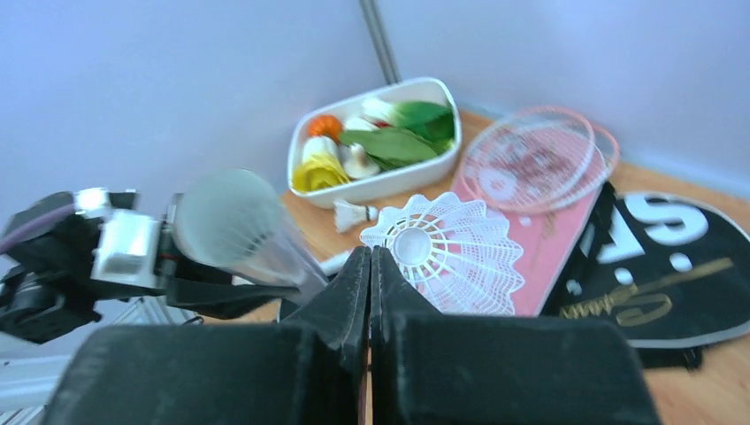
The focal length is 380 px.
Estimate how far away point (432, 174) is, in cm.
71.8
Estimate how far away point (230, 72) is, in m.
0.744
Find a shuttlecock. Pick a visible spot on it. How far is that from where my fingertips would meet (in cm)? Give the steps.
Where the fingertips would meet: at (355, 256), depth ≈ 14.9 cm
Shuttlecock: at (352, 214), depth ≈ 72.6 cm
Forward = object depth - fingertip depth = 72.6 - 14.9 = 57.7 cm
Right of the fingertips ≈ -3.0 cm
Down from the fingertips ≈ -1.0 cm
Total distance = sqrt(forward^2 + right^2 + down^2) = sqrt(57.7^2 + (-3.0)^2 + (-1.0)^2) = 57.8 cm
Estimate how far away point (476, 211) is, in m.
0.648
